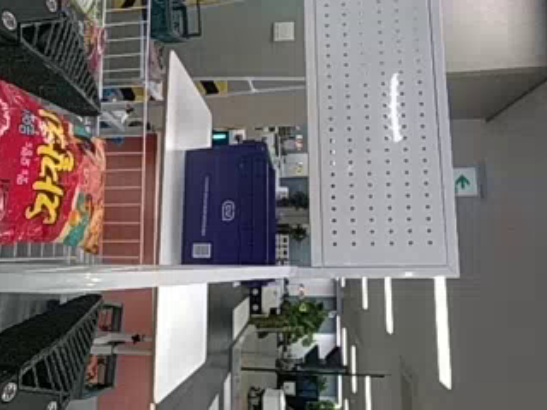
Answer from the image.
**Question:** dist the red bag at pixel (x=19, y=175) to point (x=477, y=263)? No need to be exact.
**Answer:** I'd say 3.3 m.

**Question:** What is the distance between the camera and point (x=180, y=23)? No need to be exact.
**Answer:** 2.1 m, roughly.

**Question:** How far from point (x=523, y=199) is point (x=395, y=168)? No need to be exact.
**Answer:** About 2.4 m apart.

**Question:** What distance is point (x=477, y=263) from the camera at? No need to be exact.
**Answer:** 3.0 m.

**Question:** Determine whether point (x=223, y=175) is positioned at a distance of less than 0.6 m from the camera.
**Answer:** no

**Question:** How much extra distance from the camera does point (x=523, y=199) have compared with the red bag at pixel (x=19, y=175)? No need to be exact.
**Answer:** Estimated 2.1 m.

